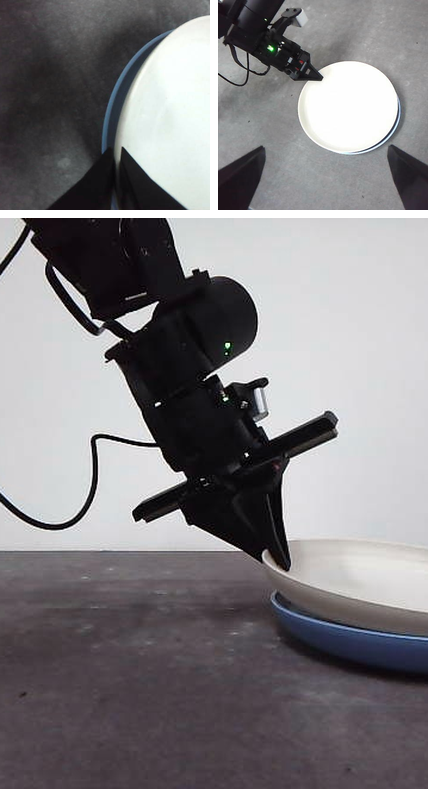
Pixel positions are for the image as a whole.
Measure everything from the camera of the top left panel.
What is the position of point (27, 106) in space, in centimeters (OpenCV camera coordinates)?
(-5.6, 0.1, 15.6)

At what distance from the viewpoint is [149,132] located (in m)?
0.140

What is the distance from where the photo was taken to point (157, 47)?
12.8cm

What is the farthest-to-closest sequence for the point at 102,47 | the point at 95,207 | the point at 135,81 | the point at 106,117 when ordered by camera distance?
the point at 102,47
the point at 106,117
the point at 135,81
the point at 95,207

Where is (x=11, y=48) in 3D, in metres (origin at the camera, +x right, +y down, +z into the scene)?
(-0.067, -0.041, 0.156)

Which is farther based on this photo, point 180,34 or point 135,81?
point 180,34

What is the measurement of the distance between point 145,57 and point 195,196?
112mm

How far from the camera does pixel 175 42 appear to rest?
0.460ft

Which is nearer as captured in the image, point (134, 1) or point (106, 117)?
point (106, 117)

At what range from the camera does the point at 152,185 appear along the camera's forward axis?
0.081 m

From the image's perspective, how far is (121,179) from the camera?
0.103 metres

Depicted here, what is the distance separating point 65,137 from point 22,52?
71mm

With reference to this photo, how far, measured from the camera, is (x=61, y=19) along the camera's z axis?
0.170 m

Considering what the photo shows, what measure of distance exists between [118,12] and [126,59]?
0.043 meters

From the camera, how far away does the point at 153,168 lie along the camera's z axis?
0.142 meters

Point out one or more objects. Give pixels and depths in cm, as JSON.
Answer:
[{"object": "blue plate", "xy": [114, 112], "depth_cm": 13.3}]

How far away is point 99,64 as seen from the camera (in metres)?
0.176

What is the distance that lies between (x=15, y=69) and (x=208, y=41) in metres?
0.145
